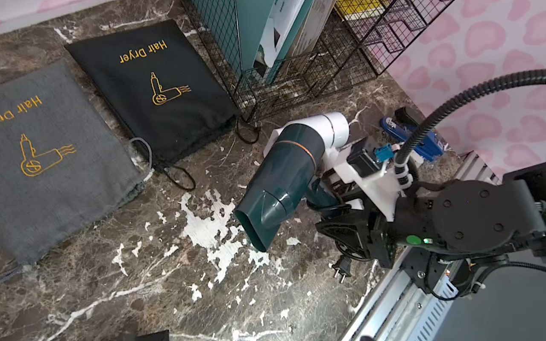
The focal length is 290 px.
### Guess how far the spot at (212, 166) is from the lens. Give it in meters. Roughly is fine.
I'd say 0.49 m.

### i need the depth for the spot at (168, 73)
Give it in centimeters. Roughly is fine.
Roughly 51 cm.

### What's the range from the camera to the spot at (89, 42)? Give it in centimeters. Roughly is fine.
Close to 45 cm.

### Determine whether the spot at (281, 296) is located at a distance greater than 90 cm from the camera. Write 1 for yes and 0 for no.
0

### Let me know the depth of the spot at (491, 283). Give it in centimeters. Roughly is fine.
Maybe 65 cm.

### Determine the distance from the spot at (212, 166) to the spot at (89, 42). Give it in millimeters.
Roughly 278 mm.

